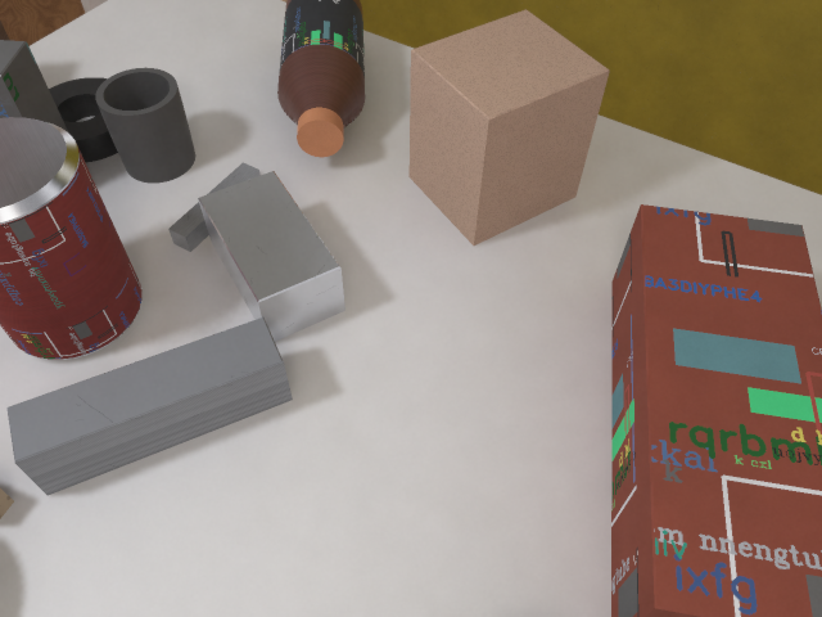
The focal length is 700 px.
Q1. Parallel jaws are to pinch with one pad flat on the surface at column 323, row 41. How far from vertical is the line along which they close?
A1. 6 deg.

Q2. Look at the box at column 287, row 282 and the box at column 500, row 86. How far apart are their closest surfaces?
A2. 9.0 centimeters.

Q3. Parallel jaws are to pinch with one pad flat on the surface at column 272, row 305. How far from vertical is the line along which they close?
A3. 90 deg.

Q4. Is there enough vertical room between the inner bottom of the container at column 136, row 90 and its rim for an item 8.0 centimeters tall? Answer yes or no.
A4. No.

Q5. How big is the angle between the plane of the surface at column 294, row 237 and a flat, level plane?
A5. 0 deg.

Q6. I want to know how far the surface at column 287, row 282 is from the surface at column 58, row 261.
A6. 10.8 centimeters.

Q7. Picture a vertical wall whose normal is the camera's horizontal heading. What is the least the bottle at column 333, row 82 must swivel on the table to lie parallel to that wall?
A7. 87 deg.

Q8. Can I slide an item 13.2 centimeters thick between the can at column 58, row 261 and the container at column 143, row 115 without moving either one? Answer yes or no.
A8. No.

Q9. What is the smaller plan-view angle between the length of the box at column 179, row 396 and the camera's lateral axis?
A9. 26 deg.

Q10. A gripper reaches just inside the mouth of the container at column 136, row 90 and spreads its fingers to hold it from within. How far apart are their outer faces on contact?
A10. 4.1 centimeters.

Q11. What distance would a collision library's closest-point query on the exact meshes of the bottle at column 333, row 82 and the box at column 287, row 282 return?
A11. 4.1 centimeters.

